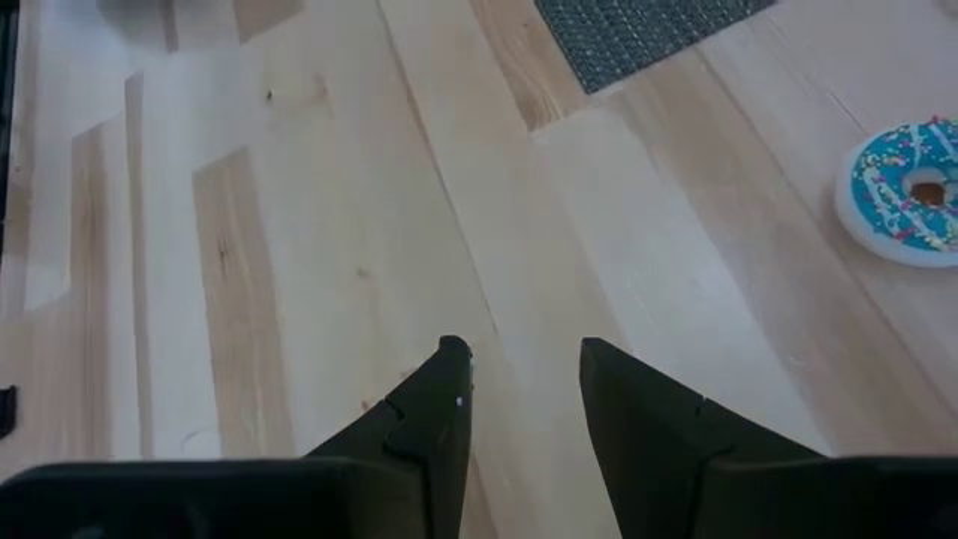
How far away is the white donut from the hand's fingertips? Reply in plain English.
Looks like 12.7 centimeters.

